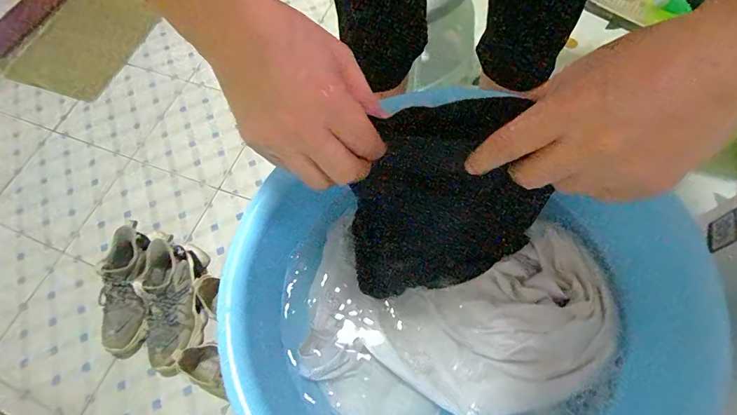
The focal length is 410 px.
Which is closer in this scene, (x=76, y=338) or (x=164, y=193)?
(x=76, y=338)

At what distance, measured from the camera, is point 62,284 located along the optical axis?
3.187ft

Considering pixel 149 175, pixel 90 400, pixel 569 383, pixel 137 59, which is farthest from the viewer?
pixel 137 59

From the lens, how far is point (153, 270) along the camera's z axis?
0.844m

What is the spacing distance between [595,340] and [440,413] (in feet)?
0.502

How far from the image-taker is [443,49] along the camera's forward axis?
3.199ft

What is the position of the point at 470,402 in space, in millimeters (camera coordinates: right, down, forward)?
(91, 174, 365)

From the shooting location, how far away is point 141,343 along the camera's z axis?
2.899ft

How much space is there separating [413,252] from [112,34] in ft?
4.999

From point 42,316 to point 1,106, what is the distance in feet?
2.359

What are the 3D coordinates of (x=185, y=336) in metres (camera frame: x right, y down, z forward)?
(-0.377, 0.266, 0.842)

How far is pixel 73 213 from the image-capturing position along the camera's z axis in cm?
107.3

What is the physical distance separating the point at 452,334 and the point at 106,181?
1082mm

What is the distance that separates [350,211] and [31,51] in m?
1.496

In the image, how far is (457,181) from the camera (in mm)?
444

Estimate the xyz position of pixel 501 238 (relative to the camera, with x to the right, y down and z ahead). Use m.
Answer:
(0.134, 0.031, 0.411)

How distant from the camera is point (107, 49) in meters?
1.426

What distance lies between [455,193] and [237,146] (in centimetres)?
83.8

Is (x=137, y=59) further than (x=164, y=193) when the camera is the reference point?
Yes

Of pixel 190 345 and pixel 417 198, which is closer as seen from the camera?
pixel 417 198

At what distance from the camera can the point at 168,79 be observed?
127.5cm

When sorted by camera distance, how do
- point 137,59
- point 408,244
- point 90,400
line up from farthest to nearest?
point 137,59 > point 90,400 > point 408,244

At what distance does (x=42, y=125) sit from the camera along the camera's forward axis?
3.962 feet
